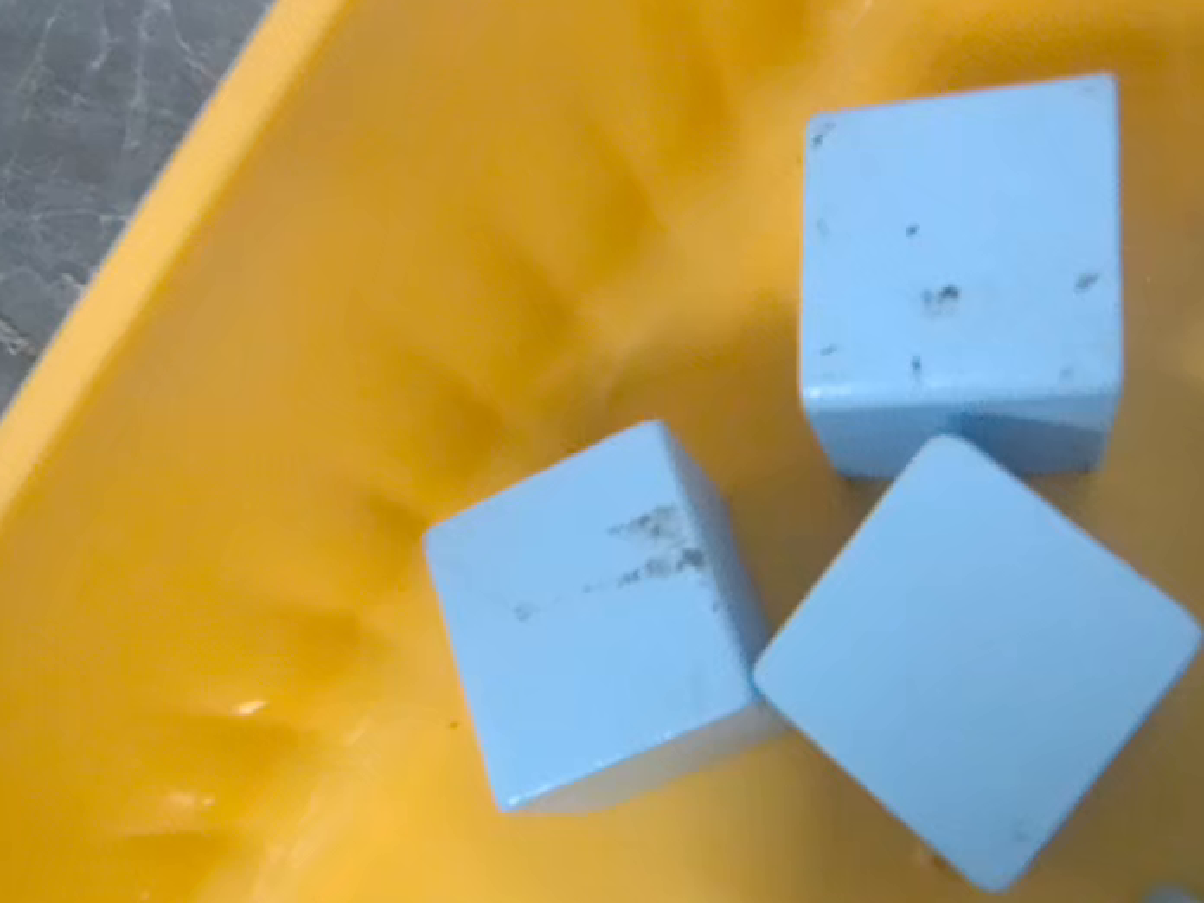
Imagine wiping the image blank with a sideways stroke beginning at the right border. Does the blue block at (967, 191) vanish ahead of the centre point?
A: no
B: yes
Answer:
B
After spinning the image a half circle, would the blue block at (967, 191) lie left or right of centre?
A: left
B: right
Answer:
A
